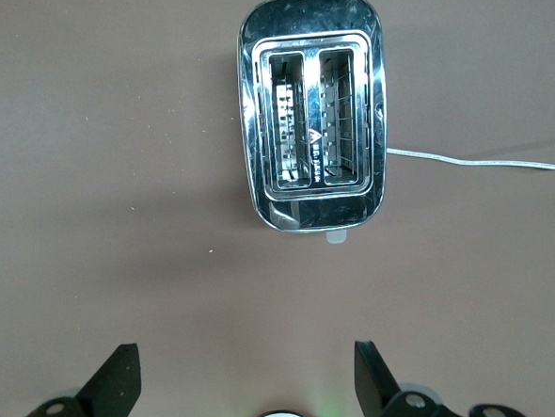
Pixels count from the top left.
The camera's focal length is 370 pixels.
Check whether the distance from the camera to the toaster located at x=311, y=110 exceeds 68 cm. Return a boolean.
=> False
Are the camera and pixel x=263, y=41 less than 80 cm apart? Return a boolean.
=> True
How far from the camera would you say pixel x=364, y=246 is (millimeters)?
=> 607 mm.
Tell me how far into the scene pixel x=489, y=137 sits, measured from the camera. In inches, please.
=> 22.5 in.
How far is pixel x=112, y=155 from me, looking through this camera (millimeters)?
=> 567 mm.
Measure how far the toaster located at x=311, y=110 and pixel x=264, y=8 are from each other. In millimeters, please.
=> 111 mm.
